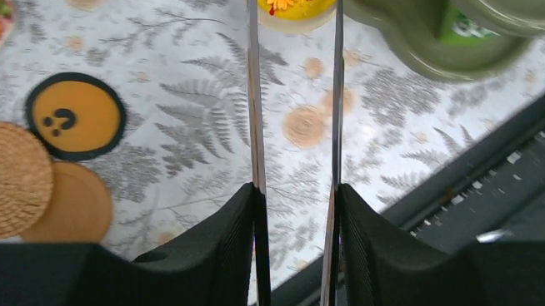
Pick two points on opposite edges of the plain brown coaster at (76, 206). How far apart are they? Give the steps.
Actual size ≈ 5.7 cm
Edge pixels: (50, 202), (108, 229)
Size in pixels = √((108 - 50)² + (229 - 202)²) = 64 px
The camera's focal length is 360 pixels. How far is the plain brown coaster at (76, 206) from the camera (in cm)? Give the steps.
Depth = focal length · actual size / size in pixels = 360 · 5.7 / 64 = 32.1 cm
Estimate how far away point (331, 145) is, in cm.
35.0
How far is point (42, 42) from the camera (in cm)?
32.3
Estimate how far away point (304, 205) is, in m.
0.352
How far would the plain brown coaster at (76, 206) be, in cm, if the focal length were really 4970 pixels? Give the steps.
Depth = focal length · actual size / size in pixels = 4970 · 5.7 / 64 = 442.6 cm
